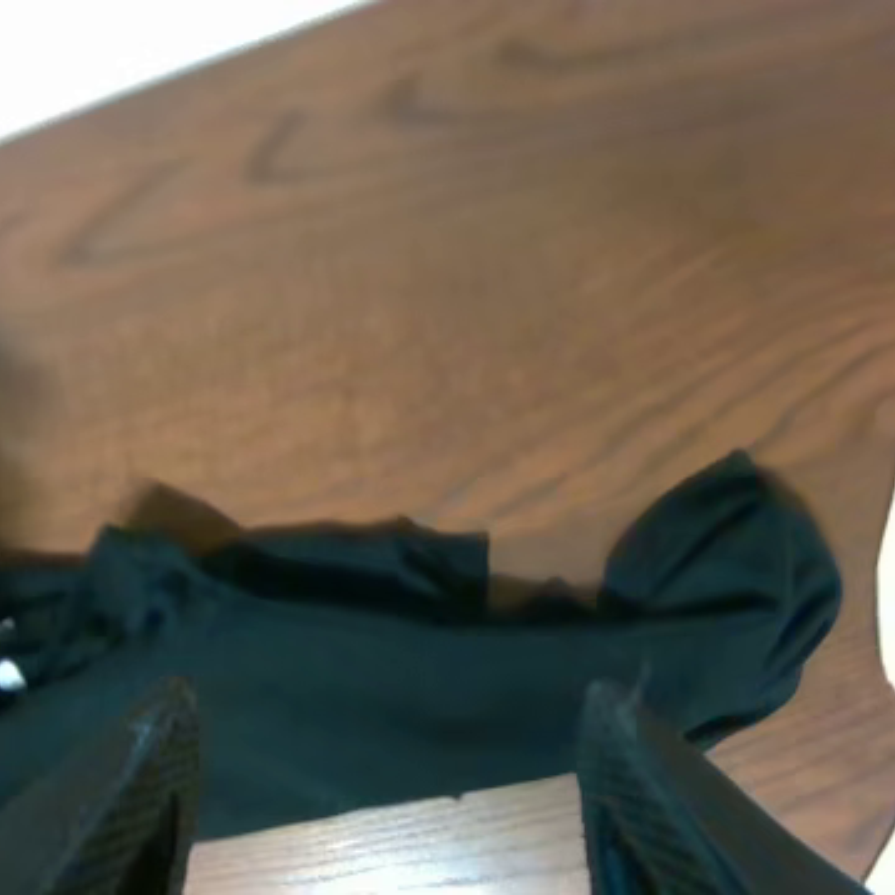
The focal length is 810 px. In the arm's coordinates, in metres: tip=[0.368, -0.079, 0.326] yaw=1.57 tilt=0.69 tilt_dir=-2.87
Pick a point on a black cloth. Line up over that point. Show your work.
Black cloth: pixel (389, 694)
Spot straight below the gripper: (533, 659)
Error right in the picture ≈ -0.073 m
Error up in the picture ≈ -0.019 m
Picture right, in the arm's axes = (cos(yaw), sin(yaw)) = (cos(1.57), sin(1.57)) = (0.001, 1.000)
Picture up, in the arm's axes = (-sin(yaw), cos(yaw)) = (-1.000, 0.001)
Move = error right × picture right + error up × picture up = -0.073 × (0.001, 1.000) + (-0.019) × (-1.000, 0.001) = (0.019, -0.073) m
New position = tip + move = (0.368, -0.079) + (0.019, -0.073) = (0.387, -0.152) m
Length of the move = √(0.019² + (-0.073)²) = 0.075 m
Lined up before moving (within 0.02 m)? 0.075 ≥ 0.02, so no
